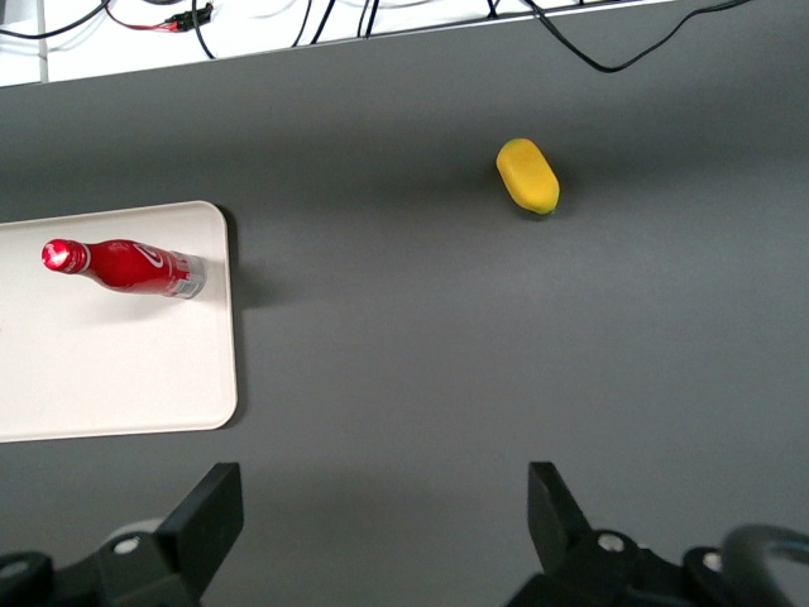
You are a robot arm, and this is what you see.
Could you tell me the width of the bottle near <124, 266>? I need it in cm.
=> Around 5.1 cm
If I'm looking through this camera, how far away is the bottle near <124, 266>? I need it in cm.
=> Around 45.1 cm
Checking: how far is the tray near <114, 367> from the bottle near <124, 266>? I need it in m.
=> Around 0.194 m
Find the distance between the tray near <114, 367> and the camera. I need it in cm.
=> Around 58.2 cm
